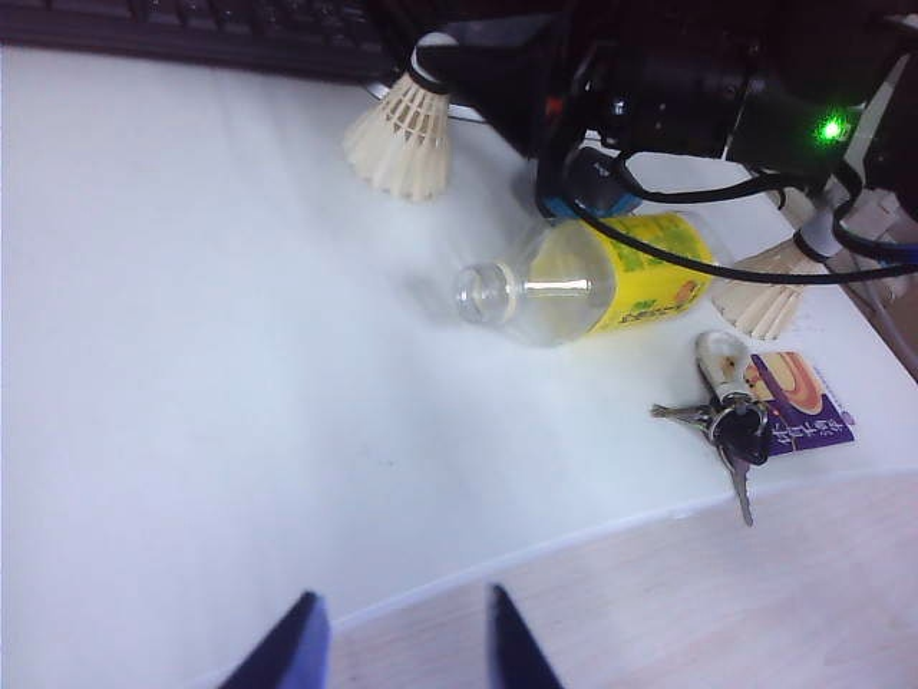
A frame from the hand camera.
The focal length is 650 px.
### Suppose a grasp at the current spot misses the bottle near <575, 283>. Seen from the camera, which side of the bottle near <575, 283> did the empty grasp land on, left or right?
left

### If a plan requires the bottle near <575, 283> to be right of the gripper in the camera view, is that requirement met?
yes

